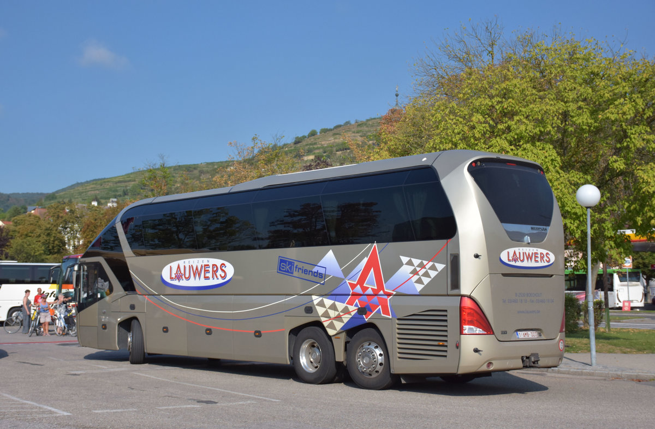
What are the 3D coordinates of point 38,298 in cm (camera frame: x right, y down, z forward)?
(-1259, 365, 2883)

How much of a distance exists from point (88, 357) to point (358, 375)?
970 centimetres

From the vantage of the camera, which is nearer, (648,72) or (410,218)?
(410,218)

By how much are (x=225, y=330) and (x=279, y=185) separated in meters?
3.29

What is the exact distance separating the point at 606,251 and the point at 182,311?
12330 mm

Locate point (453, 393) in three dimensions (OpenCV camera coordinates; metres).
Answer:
(2.09, 2.96, 10.97)

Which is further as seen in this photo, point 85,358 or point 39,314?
point 39,314

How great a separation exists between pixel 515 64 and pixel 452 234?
39.5 ft

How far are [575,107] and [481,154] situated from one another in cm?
878

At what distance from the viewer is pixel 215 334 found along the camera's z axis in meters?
14.1

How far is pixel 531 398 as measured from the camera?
10133 millimetres

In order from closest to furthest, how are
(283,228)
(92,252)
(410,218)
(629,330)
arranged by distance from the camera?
(410,218) < (283,228) < (92,252) < (629,330)

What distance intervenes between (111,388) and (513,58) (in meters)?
15.4

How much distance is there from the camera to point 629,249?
1900 cm

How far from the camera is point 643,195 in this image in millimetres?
17062

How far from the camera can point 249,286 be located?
13375mm

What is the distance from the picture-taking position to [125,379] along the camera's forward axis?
12664 millimetres

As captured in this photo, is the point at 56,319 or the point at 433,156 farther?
the point at 56,319

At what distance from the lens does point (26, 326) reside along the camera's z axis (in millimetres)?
29406

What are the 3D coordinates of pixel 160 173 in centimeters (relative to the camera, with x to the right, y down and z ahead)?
(-1363, -337, 5406)

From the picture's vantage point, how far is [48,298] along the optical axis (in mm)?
36219

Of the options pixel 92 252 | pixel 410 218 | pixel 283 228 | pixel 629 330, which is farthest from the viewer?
pixel 629 330

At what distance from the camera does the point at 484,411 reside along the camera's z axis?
8789 mm
